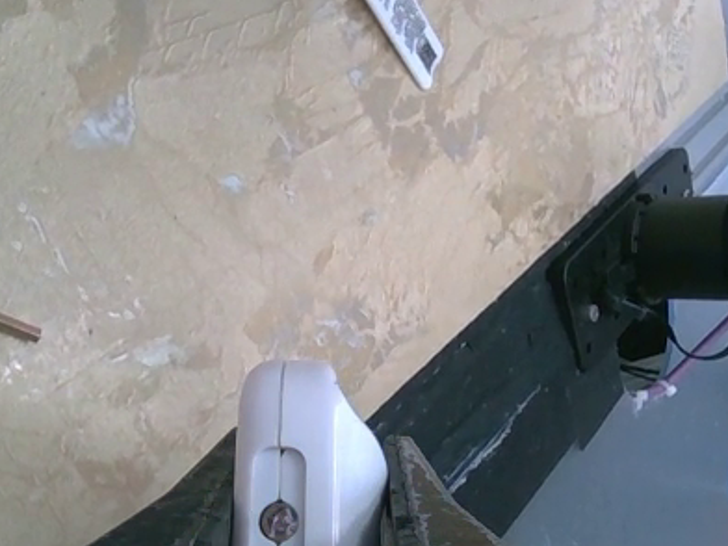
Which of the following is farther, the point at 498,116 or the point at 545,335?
the point at 545,335

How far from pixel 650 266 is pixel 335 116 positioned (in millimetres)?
255

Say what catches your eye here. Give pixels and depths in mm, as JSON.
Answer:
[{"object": "remote control", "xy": [301, 513], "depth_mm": 101}]

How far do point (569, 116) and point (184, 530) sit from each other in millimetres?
391

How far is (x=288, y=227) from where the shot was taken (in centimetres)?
28.3

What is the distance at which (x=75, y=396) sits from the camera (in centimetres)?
22.2

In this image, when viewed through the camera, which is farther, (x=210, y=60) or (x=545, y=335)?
(x=545, y=335)

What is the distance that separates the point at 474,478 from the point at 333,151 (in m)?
0.172

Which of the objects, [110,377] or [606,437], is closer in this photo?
[110,377]

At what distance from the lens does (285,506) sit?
101mm

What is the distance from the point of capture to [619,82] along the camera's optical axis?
489 millimetres

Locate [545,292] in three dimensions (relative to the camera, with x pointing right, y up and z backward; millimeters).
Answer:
(96, -11, -422)

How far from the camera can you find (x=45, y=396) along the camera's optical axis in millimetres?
216

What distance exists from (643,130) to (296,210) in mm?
318

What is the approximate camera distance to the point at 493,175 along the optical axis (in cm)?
38.3

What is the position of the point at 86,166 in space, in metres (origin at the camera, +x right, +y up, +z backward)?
(-0.078, 0.030, -0.225)

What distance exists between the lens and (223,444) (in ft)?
0.425

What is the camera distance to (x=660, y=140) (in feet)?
1.768
